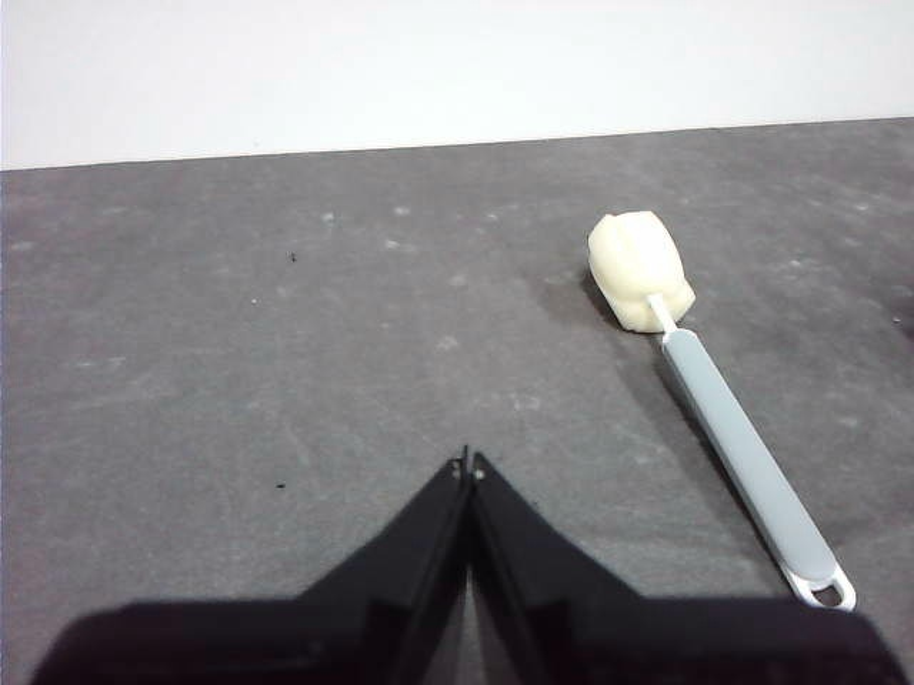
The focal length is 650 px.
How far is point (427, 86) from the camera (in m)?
0.717
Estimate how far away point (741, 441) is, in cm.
29.1
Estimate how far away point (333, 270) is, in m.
0.480
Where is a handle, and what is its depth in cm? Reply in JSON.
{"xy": [810, 570], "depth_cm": 24.3}
